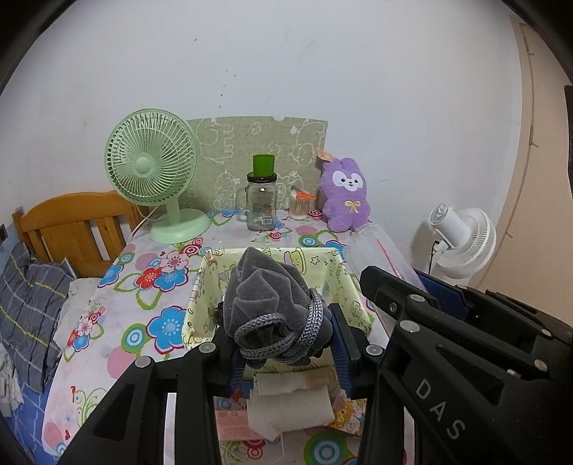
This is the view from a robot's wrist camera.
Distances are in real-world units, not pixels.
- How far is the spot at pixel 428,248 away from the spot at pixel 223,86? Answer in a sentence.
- The distance separating the spot at pixel 428,248 and the spot at pixel 223,86 is roughly 101.4cm.
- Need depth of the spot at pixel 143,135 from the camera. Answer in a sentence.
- The photo places the spot at pixel 143,135 at a depth of 30.9cm.
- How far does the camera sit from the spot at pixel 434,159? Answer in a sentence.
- The camera sees the spot at pixel 434,159 at a depth of 64.0cm.
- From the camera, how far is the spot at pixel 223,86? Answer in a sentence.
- From the lens, the spot at pixel 223,86 is about 45.5cm away.
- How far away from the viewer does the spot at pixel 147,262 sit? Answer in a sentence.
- The depth of the spot at pixel 147,262 is 42.3cm.
